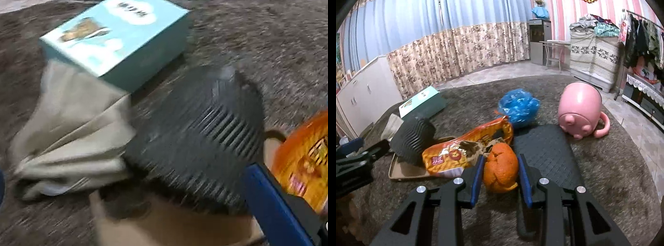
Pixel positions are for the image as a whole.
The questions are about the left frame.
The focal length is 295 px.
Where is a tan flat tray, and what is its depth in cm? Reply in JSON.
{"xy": [170, 243], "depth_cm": 15.1}
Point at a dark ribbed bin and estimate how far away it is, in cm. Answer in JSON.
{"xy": [205, 143], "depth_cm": 14.3}
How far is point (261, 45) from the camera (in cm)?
27.8
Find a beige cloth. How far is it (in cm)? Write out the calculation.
Pixel: (70, 143)
Edge pixels: (53, 196), (104, 81)
Span in the image = √((104 − 53)² + (196 − 81)²) = 126 px
Real span ≈ 8.2 cm
Distance from the camera = focal length × real span / span in the image = 295 × 8.2 / 126 = 19.2 cm
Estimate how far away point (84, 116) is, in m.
0.184
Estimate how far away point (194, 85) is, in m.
0.168
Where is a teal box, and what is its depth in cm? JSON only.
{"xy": [116, 37], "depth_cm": 22.6}
